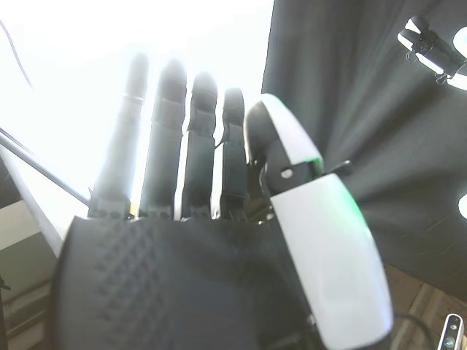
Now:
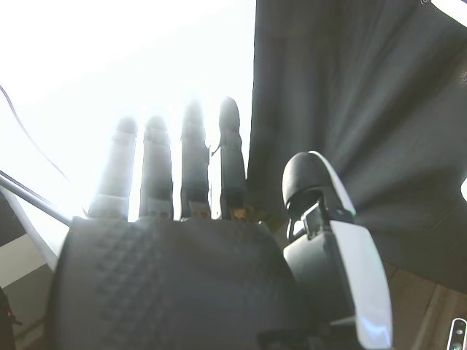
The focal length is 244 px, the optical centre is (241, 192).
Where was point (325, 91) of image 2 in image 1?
[338, 78]
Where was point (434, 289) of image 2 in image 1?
[420, 289]
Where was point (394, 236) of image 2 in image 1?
[389, 233]
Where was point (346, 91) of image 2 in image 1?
[360, 80]
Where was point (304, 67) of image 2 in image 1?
[320, 50]
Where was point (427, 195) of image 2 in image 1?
[427, 194]
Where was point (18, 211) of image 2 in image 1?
[12, 169]
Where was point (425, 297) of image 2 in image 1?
[409, 297]
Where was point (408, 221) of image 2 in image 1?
[405, 219]
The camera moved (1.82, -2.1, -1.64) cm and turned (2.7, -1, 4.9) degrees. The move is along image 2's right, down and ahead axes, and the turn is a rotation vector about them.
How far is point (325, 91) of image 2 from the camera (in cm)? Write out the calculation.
Same point in image 1: (338, 78)
Lens distortion: small
Without the rotation = (338, 78) rotated by (-2.7, 1, -4.9) degrees = (331, 83)
Parallax in y = 83 - 91 = -8 px, too small to triangulate
Depth by eye ≈ 83.5 cm
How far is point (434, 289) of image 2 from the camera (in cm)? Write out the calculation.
Same point in image 1: (420, 289)
Lens distortion: too large to triangulate
Depth by eye ≈ 270.3 cm
